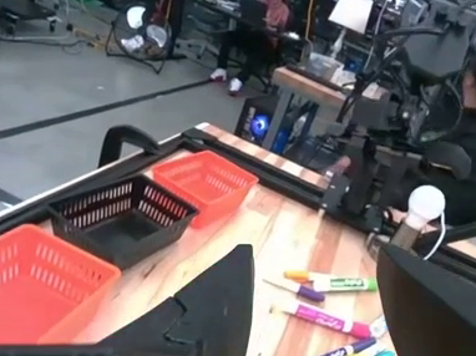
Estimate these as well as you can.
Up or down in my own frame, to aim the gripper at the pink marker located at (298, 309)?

down

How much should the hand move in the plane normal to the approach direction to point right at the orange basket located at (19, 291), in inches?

left: 10.7, down: 6.7

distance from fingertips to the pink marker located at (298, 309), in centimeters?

42.3

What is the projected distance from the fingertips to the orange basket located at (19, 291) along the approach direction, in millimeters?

242

